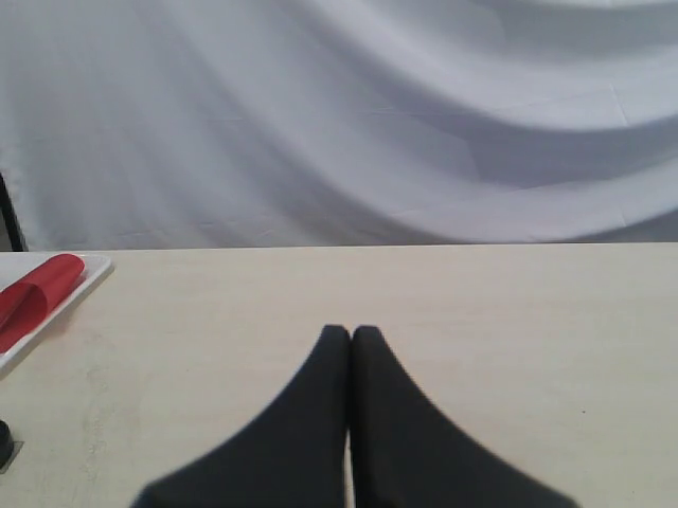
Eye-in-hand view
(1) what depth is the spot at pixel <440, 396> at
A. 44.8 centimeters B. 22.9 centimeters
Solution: A
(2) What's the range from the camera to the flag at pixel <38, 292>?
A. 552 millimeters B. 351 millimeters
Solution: A
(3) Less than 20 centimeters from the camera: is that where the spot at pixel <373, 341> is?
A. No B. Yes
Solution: B
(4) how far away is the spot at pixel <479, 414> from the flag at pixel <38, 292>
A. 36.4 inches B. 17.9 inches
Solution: B
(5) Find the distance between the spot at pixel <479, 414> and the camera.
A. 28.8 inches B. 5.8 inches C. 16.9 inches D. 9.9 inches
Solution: C
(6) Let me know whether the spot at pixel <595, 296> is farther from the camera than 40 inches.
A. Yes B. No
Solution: B
